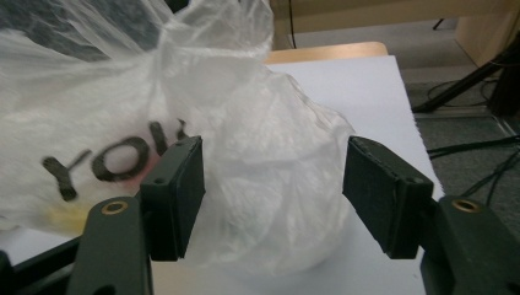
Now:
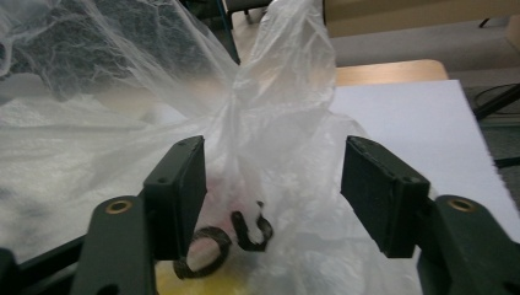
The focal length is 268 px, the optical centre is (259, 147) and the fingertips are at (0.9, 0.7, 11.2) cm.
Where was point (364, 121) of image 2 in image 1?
[310, 89]
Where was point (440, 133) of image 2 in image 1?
[374, 98]
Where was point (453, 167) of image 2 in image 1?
[381, 124]
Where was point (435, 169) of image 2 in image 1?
[367, 126]
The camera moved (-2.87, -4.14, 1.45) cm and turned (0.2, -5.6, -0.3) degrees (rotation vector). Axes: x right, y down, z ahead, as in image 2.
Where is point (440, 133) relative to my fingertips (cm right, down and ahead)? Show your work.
Same point in image 1: (374, 98)
Lens distortion: small
Without the rotation = (374, 98) rotated by (-0.2, 5.6, 0.3) degrees = (407, 97)
Disparity in y = 97 − 133 = -36 px
Pixels from centre = 97 − 147 = -50 px
Depth = (focal length × move down − pixels from centre × move ahead) / disparity = (268 × (-4.14) − (-50) × 1.45) / (-36) = (-1109.52 − (-72.5)) / (-36) = -1037.02 / (-36) = 28.8 cm
Right of the camera ≈ 19.7 cm
Down from the camera ≈ -1.5 cm
From the fingertips = (right, down, depth) − fingertips = (19.7, -1.5, 28.8) − (0.9, 0.7, 11.2) = (18.8, -2.2, 17.6) cm
Between the fingers? no
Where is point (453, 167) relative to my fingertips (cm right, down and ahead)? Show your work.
Same point in image 1: (381, 124)
Lens distortion: small
Without the rotation = (381, 124) rotated by (-0.2, 5.6, 0.3) degrees = (414, 125)
Disparity in y = 125 − 167 = -42 px
Pixels from centre = 125 − 147 = -22 px
Depth = (focal length × move down − pixels from centre × move ahead) / disparity = (268 × (-4.14) − (-22) × 1.45) / (-42) = (-1109.52 − (-31.9)) / (-42) = -1077.62 / (-42) = 25.7 cm
Right of the camera ≈ 18.8 cm
Down from the camera ≈ 2.0 cm
From the fingertips = (right, down, depth) − fingertips = (18.8, 2.0, 25.7) − (0.9, 0.7, 11.2) = (17.9, 1.3, 14.5) cm
Between the fingers? no
